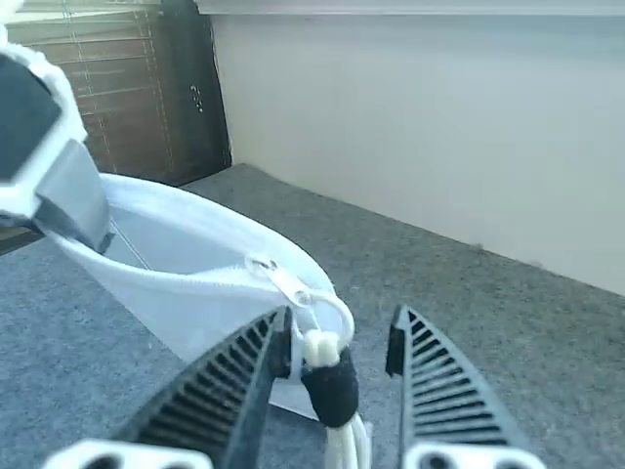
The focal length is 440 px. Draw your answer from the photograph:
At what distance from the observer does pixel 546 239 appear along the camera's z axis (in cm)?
46.3

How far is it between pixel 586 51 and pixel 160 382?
17.88 inches

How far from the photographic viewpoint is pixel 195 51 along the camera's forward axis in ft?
2.35

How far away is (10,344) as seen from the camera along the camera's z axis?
1.316ft

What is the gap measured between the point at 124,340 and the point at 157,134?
0.42 metres

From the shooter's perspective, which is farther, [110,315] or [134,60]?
[134,60]

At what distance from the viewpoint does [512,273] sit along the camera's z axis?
18.45 inches

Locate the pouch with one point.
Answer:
[187, 265]

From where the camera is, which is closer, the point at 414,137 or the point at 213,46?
the point at 414,137

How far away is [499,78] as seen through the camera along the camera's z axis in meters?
0.44

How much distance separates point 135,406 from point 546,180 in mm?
424

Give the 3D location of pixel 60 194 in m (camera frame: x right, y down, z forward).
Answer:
(-0.092, -0.014, 0.154)

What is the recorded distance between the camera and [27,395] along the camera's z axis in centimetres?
34.9

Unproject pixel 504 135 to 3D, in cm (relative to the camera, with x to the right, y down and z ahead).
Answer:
(18.5, -10.3, 45.7)

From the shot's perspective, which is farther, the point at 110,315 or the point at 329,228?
the point at 329,228

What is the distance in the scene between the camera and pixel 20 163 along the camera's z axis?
0.14m

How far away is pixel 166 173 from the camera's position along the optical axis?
29.36 inches

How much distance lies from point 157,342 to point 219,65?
0.53 m
